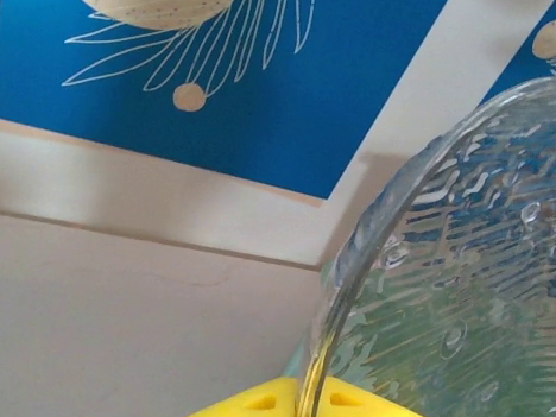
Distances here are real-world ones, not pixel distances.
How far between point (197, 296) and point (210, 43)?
306 millimetres

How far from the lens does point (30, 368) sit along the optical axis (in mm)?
446

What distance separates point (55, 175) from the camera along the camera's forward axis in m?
0.568

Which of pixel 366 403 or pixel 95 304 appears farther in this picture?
pixel 95 304

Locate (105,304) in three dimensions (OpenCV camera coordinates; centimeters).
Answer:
(-19.7, 11.0, 53.6)

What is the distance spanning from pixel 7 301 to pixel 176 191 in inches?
8.95

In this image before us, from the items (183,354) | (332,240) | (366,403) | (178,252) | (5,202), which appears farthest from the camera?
(332,240)

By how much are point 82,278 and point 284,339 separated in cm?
25.9

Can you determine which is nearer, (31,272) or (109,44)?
(109,44)

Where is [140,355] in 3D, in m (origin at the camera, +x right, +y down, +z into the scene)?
(-0.148, 0.160, 0.503)

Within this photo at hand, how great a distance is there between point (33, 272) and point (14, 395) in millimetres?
150

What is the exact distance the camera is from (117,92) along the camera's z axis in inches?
20.36

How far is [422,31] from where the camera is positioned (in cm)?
53.2

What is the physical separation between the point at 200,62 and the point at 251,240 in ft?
0.903

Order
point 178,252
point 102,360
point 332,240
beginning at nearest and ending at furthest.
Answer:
point 102,360 < point 178,252 < point 332,240

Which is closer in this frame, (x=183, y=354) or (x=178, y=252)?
(x=183, y=354)

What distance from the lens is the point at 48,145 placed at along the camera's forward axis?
54.2 cm

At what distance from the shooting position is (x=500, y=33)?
55.1 centimetres

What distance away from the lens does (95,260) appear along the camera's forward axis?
581 mm

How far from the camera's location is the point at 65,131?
0.534m

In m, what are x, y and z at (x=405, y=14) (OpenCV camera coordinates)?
(0.141, -0.213, 0.517)

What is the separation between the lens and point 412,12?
0.517 metres

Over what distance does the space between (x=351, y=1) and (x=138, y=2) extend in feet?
0.709
